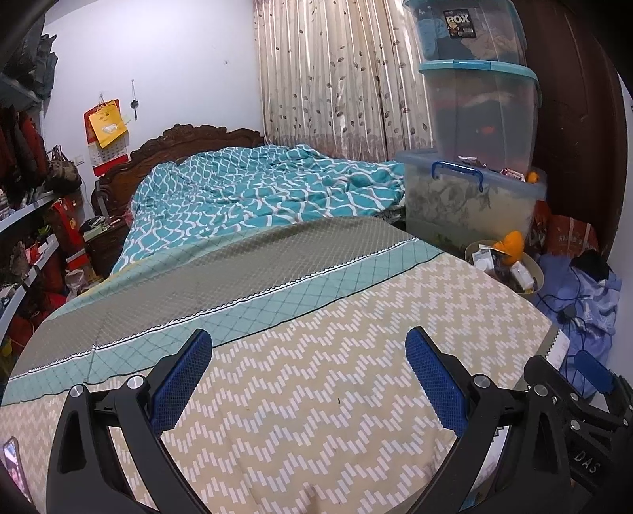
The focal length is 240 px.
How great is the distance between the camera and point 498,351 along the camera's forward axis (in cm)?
22.8

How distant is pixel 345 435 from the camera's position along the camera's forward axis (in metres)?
0.185

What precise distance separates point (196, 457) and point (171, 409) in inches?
7.07

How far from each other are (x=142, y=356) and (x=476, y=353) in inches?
17.97

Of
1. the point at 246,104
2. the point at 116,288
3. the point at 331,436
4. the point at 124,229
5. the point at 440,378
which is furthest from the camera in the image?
the point at 246,104

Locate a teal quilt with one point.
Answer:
(257,194)

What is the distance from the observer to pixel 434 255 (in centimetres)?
44.3

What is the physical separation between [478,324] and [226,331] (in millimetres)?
361

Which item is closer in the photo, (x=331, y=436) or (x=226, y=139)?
(x=331, y=436)

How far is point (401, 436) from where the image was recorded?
0.174m

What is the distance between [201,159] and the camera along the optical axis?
1.812 m

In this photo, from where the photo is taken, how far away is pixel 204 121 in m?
1.867

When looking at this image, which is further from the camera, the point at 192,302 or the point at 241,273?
the point at 241,273

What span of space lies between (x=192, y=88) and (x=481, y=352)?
8.650ft

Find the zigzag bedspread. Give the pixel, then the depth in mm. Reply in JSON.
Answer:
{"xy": [317, 395], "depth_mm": 228}

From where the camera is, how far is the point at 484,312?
0.289 metres

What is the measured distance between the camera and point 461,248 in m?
0.583

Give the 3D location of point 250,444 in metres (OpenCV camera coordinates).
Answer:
(-0.057, 0.171, 0.180)

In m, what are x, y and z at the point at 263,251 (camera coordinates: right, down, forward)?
(-0.107, -0.033, 0.545)
